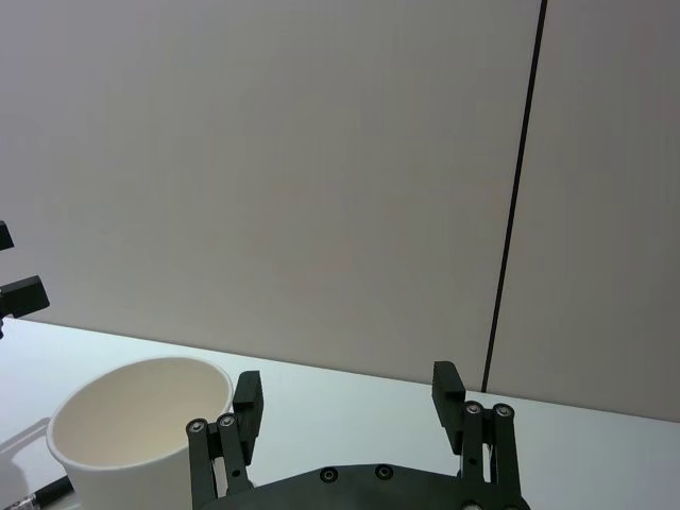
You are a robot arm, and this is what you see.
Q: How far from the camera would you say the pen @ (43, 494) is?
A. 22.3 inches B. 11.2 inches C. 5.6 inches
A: B
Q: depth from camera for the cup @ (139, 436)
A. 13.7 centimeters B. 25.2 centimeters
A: B
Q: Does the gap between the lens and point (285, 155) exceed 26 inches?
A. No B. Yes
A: A
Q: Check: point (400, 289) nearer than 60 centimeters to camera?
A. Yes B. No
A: A
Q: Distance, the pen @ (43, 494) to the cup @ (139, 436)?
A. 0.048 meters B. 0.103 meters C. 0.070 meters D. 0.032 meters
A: B
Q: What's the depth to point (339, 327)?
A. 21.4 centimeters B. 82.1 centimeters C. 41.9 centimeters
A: C
